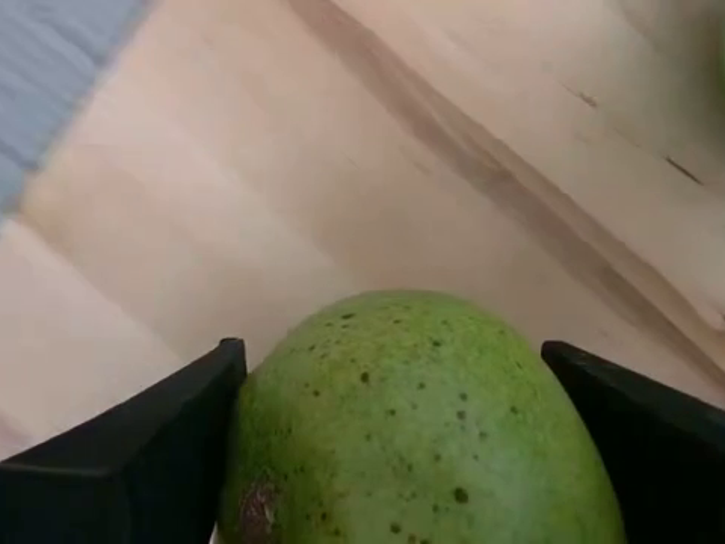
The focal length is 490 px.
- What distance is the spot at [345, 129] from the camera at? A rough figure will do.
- 12 cm
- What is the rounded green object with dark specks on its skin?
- A piece of fruit
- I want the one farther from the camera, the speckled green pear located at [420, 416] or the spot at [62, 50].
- the spot at [62, 50]
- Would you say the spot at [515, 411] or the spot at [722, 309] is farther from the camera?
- the spot at [722, 309]
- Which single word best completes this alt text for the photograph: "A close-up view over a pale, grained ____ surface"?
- Wooden
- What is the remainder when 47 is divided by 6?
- Five
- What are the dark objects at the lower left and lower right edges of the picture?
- They are the black fingers of a gripper.
